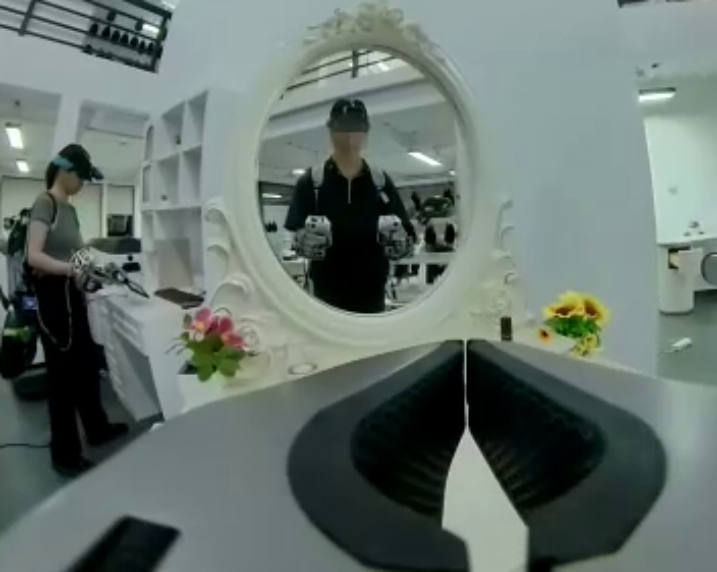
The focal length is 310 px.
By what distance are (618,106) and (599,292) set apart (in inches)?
22.82

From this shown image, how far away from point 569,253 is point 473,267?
14.68 inches

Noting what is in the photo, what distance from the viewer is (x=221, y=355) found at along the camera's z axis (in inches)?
19.82

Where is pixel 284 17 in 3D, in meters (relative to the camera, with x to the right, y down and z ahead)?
(-0.512, -1.365, 1.304)

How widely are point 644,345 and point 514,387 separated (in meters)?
1.001

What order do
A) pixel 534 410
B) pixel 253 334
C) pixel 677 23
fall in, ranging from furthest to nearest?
pixel 677 23, pixel 253 334, pixel 534 410

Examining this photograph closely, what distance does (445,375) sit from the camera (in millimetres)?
102

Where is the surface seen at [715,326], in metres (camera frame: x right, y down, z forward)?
(2.989, 0.644, 1.615)

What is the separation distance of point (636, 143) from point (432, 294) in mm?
754

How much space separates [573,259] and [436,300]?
1.533 ft

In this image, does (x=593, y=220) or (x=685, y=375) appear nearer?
(x=593, y=220)

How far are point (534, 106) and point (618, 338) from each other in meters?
0.766

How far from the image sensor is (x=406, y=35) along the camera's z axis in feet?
1.653

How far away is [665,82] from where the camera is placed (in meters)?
1.720

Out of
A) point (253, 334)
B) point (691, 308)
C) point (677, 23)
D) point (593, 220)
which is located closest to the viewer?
point (253, 334)

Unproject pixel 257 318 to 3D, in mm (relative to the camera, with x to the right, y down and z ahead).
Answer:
(-178, 60, 584)

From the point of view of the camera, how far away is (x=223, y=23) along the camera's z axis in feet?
5.045

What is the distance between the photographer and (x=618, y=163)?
2.029 ft

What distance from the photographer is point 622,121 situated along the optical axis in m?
0.579

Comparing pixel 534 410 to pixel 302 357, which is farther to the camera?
pixel 302 357

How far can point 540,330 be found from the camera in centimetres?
60.5

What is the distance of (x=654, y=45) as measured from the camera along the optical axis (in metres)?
1.238

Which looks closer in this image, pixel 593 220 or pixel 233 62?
pixel 593 220
